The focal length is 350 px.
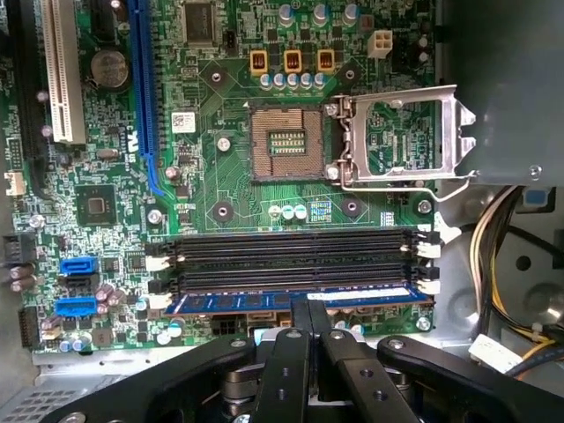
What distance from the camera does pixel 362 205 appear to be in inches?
8.08

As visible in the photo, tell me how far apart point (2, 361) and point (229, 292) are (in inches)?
5.09

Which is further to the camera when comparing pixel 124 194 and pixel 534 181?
pixel 124 194

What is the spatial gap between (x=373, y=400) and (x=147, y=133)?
0.557ft

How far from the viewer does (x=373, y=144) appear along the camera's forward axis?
0.20m

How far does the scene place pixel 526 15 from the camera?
0.14 meters

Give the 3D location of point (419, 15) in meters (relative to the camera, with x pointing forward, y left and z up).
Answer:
(0.195, -0.077, 0.113)

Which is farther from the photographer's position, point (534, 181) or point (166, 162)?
point (166, 162)

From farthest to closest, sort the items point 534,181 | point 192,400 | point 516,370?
point 516,370, point 534,181, point 192,400

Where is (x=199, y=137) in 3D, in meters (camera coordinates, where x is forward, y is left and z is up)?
(0.197, 0.047, 0.044)

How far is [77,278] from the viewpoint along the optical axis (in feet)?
0.65

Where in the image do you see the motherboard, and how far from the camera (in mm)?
(220, 176), 200 mm

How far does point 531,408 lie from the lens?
0.249 feet

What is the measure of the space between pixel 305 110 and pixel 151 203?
0.338ft

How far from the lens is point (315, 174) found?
7.86 inches

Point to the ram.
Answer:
(295,299)

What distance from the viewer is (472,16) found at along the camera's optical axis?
0.18 metres

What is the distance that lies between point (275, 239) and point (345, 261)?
44 millimetres

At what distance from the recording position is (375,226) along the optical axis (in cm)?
20.5
